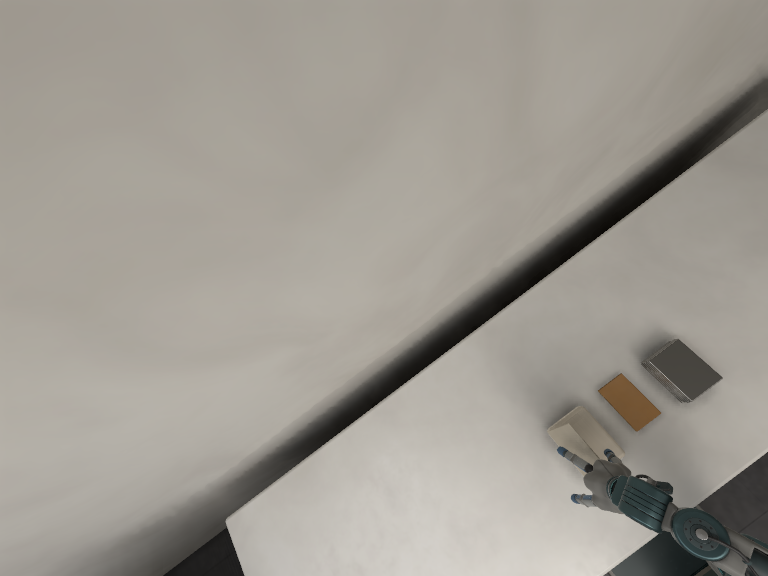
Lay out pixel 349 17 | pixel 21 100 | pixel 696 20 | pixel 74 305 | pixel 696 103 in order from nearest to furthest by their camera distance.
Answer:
1. pixel 21 100
2. pixel 349 17
3. pixel 74 305
4. pixel 696 20
5. pixel 696 103

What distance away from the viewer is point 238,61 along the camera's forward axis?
315 mm

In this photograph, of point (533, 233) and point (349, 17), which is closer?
point (349, 17)

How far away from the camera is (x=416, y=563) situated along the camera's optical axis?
1043 millimetres

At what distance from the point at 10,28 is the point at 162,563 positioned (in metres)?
2.437

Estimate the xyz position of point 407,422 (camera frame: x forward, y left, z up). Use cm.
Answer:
(118.2, -7.9, -45.4)

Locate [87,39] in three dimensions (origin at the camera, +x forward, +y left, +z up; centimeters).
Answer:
(25.1, 21.3, 17.8)

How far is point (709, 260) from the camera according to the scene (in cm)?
111.1

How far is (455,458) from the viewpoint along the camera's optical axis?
1109 millimetres

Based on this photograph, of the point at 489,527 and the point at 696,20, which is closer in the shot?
the point at 696,20

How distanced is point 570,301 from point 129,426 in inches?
48.91

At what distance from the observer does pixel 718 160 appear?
1.206m

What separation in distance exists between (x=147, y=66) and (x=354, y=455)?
46.46 inches

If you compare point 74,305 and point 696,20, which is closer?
point 74,305

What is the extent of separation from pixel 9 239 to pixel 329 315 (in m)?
0.529

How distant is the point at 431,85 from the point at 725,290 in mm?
1192

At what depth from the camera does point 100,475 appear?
74.3 centimetres

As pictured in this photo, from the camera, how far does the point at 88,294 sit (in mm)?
405

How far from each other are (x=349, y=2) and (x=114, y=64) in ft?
0.686

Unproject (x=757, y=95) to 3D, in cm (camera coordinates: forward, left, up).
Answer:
(151.7, -161.9, 83.5)

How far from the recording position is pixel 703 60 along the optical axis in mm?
903

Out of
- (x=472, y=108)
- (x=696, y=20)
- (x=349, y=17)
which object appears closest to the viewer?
(x=349, y=17)

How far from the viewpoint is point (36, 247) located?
0.336 m
